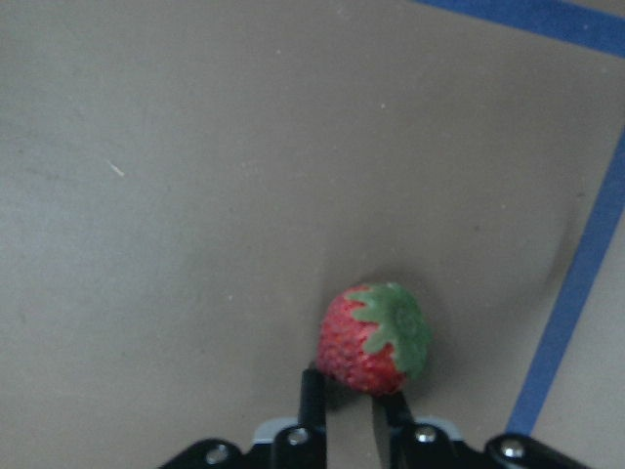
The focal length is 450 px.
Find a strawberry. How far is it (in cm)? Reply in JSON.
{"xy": [376, 336], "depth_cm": 13.1}
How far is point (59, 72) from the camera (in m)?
0.13
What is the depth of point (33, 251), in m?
0.14
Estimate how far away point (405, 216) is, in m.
0.14
